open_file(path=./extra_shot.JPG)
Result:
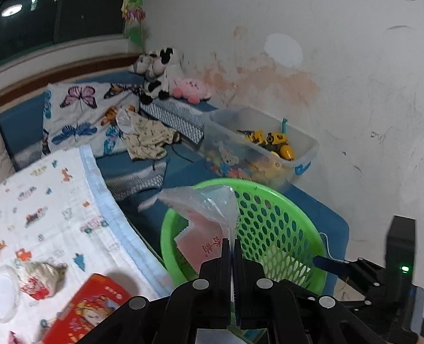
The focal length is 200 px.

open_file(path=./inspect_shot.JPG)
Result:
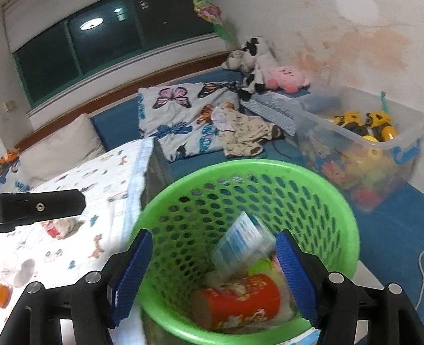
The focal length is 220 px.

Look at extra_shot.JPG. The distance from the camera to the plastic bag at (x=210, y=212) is 137 mm.
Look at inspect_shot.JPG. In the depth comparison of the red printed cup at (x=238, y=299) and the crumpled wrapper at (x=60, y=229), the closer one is the red printed cup.
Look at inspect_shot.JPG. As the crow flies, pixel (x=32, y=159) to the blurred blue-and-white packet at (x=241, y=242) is 1380 mm.
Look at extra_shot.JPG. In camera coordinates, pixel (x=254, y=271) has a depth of 86 mm.
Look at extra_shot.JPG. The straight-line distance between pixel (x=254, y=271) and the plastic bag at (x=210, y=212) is 59 mm.
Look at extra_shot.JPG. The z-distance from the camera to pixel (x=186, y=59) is 1131 mm.
